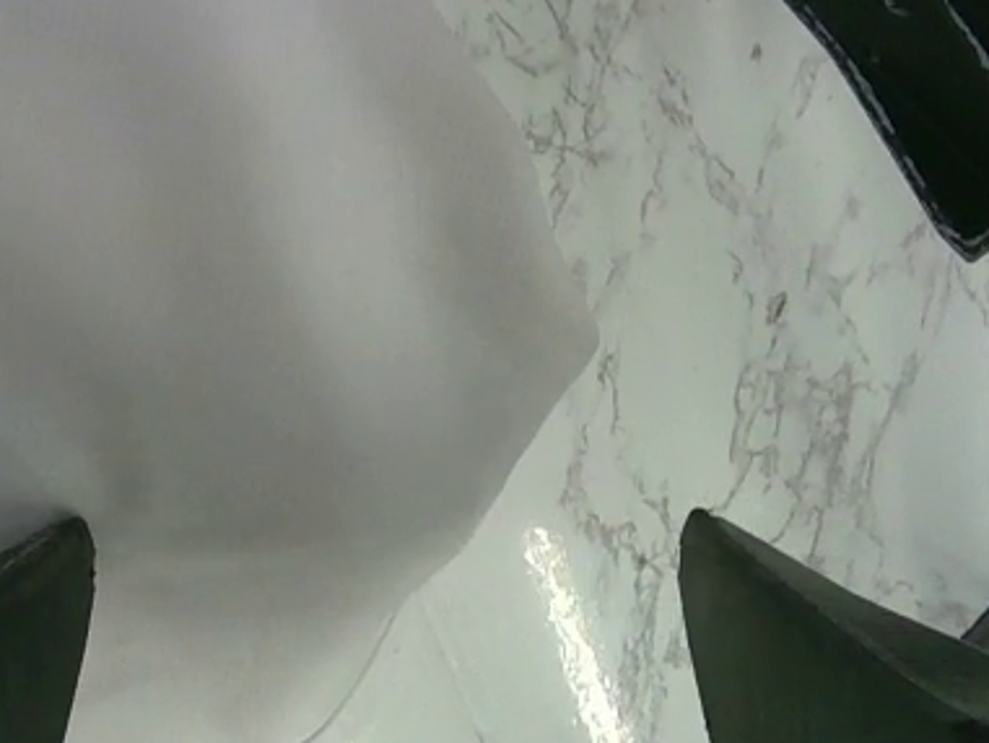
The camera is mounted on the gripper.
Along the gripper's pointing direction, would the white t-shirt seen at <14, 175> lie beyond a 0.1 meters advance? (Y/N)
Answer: N
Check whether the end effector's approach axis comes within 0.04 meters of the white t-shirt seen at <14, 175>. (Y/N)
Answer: N
